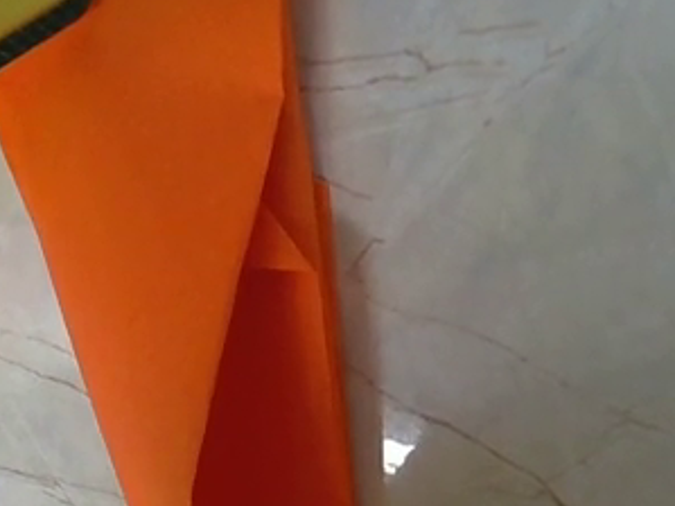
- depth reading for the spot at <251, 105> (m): 0.082
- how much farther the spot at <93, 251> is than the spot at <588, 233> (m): 0.023
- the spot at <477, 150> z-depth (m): 0.075
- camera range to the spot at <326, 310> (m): 0.082
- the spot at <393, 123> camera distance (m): 0.079
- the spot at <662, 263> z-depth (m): 0.069
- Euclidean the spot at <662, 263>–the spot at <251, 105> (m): 0.037
